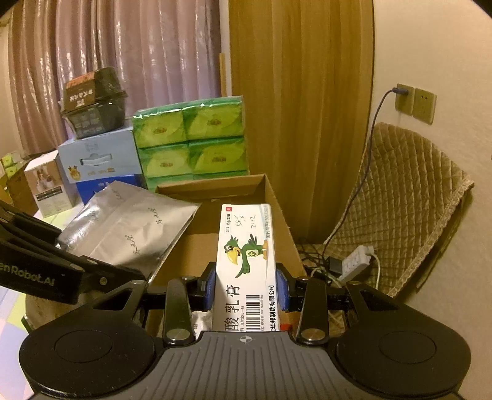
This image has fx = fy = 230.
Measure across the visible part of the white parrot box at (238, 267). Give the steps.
Real size ≈ 3.3 cm
Opposite edges: (216, 267), (275, 267)
Size in pixels = 275 − 216 = 59 px
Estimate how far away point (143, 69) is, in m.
1.181
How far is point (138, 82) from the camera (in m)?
1.219
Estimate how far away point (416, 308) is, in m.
0.522
